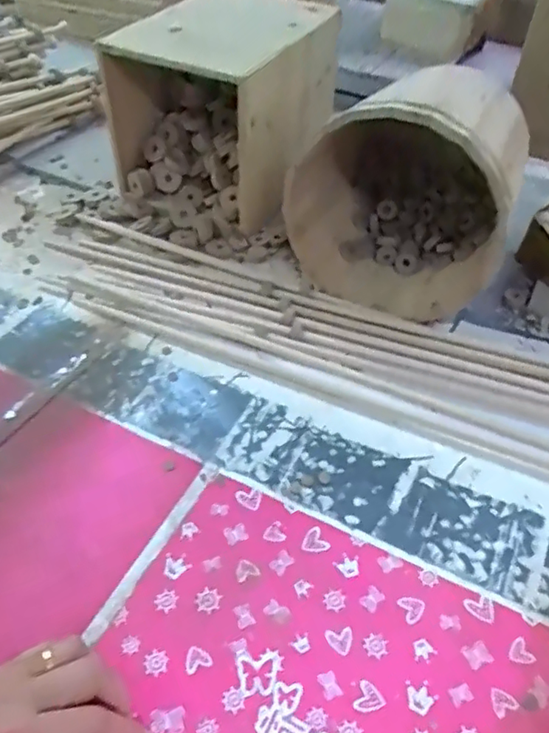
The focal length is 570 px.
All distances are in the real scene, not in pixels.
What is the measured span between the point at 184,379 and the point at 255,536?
185 millimetres

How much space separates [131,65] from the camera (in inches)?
26.40

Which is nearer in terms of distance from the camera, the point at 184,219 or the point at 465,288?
the point at 465,288

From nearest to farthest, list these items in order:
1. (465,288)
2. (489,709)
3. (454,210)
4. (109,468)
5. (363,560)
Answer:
(489,709), (363,560), (109,468), (465,288), (454,210)

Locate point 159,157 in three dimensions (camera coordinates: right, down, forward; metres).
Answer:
(-0.155, -0.282, 0.774)

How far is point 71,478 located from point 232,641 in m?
0.202

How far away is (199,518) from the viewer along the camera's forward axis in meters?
0.479

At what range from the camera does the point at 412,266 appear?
681 millimetres

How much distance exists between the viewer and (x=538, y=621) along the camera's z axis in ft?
1.398

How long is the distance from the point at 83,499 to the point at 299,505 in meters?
0.187

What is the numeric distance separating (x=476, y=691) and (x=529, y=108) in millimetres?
1977

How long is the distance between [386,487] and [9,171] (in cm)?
72.4

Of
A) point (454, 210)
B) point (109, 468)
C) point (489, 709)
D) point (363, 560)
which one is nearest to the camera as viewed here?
point (489, 709)

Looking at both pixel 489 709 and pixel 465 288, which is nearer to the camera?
pixel 489 709

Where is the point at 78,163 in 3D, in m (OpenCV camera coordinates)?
(-0.284, -0.294, 0.830)

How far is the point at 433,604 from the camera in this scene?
43.5 centimetres

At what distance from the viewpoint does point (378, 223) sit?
2.328 ft

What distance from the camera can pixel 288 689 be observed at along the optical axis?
15.51 inches

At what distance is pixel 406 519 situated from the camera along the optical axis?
1.583 ft

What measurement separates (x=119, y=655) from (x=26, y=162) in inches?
29.44

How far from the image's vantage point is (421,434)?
0.544 m

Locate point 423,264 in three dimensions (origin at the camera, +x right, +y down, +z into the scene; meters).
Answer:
(0.178, -0.122, 0.683)
